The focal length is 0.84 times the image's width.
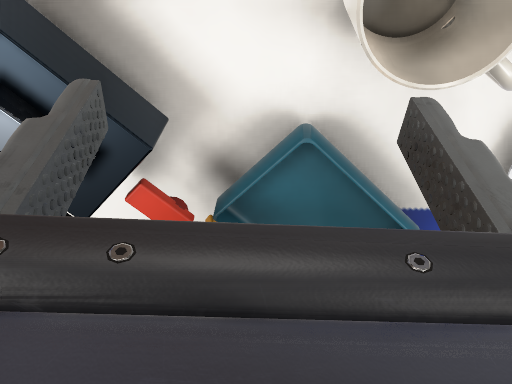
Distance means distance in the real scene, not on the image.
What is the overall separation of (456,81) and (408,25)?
0.295 feet

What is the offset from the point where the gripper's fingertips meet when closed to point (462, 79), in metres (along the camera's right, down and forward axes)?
(0.109, -0.030, 0.066)

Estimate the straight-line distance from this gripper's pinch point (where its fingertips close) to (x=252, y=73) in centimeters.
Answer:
17.9

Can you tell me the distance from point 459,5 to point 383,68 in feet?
0.332

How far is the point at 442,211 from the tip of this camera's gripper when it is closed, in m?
0.073

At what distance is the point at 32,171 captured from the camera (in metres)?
0.109

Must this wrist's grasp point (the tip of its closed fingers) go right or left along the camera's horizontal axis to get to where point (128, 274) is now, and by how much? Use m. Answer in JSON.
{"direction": "left", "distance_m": 0.020}

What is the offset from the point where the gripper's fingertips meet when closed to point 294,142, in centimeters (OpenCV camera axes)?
(2.8, -0.6, 15.4)

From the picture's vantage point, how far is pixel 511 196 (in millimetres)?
112

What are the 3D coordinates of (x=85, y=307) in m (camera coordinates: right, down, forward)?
(-0.025, 0.017, 0.064)

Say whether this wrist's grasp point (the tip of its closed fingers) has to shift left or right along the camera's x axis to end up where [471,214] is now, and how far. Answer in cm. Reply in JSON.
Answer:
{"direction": "right", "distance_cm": 5.7}

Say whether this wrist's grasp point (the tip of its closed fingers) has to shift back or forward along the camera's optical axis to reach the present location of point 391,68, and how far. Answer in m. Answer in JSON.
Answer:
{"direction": "forward", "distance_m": 0.078}

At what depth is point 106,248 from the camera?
7.2 centimetres

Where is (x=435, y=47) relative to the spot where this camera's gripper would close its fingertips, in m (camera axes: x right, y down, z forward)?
(0.112, -0.061, 0.109)

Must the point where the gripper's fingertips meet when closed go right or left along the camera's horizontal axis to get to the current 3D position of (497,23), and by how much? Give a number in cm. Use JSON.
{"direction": "right", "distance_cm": 13.0}

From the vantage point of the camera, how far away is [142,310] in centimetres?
6.4

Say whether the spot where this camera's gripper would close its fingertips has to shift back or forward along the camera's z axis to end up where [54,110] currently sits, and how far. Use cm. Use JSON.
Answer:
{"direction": "back", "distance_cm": 2.8}

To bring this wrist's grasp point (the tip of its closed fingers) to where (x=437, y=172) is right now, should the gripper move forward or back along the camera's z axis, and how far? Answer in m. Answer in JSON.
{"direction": "back", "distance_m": 0.027}

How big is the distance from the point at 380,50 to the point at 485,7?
6.2cm

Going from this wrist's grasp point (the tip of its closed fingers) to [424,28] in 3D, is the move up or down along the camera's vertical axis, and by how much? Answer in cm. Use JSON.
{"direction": "up", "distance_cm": 8.3}
